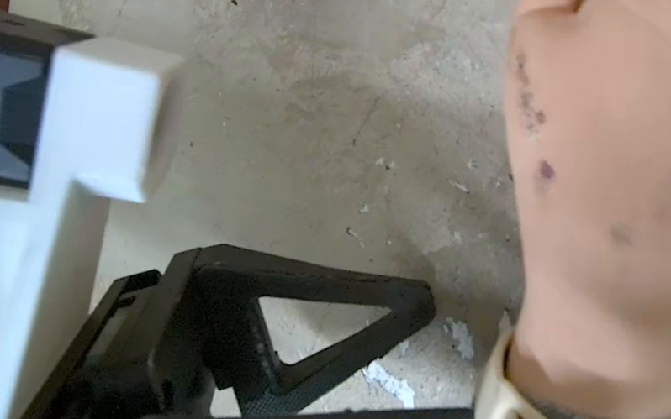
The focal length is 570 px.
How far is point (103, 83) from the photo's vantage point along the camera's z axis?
0.137 metres

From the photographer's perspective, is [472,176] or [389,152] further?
[389,152]

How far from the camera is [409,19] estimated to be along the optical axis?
0.221 meters

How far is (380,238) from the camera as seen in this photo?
236 millimetres

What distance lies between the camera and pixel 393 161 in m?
0.230

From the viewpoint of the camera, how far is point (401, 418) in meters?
0.145

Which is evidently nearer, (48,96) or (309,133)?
(48,96)

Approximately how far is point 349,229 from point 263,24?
0.364 feet

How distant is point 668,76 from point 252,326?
6.22 inches

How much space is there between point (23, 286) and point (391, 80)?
137mm

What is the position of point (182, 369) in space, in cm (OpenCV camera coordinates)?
(-4.0, 4.1, 18.1)

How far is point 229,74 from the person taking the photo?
0.316m

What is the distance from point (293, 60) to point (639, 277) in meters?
0.199

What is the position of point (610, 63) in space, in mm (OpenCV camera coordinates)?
(65, -33, 123)

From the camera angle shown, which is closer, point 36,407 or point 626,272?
point 626,272

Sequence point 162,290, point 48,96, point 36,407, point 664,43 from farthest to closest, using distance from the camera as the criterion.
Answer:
point 162,290 → point 36,407 → point 48,96 → point 664,43

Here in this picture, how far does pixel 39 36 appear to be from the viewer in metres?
0.140

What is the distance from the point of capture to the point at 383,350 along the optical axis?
0.715 feet

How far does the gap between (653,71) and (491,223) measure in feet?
0.293

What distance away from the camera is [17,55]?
0.442 feet

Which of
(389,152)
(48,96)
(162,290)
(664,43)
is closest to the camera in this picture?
(664,43)

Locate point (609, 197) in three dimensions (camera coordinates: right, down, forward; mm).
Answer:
(62, -2, 119)
